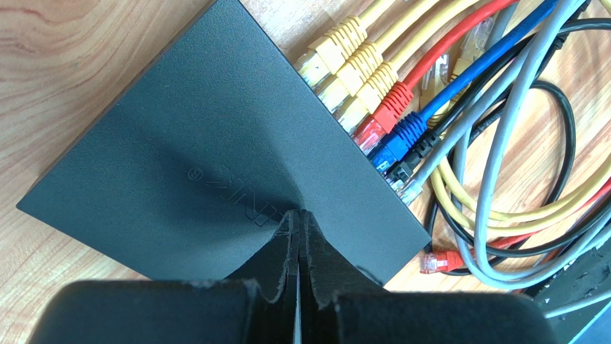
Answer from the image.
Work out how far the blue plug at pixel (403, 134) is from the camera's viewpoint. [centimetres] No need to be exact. I'd say 17 cm.
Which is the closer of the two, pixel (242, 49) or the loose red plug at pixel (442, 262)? The closer one is pixel (242, 49).
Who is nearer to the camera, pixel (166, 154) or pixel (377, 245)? Pixel (166, 154) is in front.
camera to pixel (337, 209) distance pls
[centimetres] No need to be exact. Approximately 16 cm.
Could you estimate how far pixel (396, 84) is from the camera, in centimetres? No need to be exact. The camera is 16 cm from pixel (396, 84).
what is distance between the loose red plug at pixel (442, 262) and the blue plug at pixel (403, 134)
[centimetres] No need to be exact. 10 cm or so.
